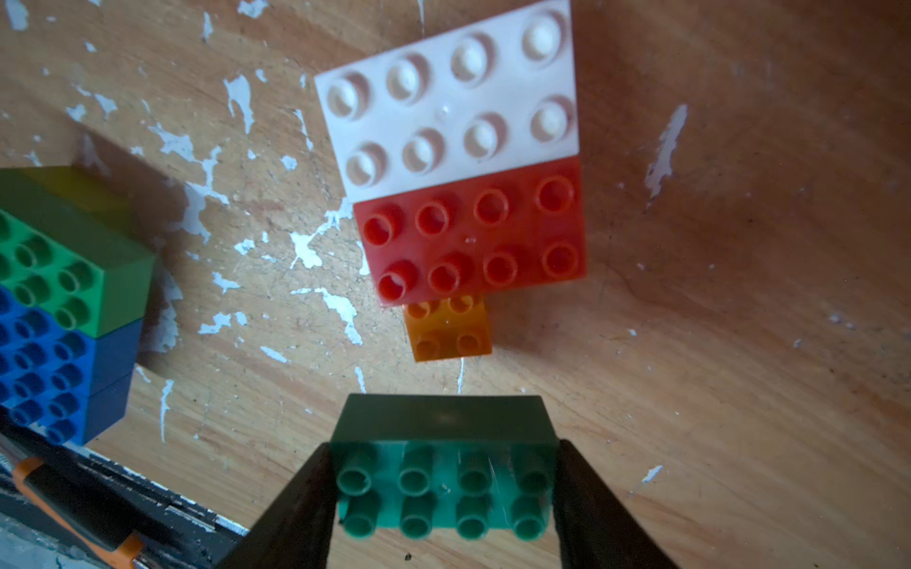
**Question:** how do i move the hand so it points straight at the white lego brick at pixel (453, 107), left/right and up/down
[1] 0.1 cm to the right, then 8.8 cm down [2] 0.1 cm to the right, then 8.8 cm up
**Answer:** [2]

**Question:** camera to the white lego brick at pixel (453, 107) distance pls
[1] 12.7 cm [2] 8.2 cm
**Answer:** [2]

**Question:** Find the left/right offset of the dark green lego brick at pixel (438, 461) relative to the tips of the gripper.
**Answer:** 0.3 cm to the left

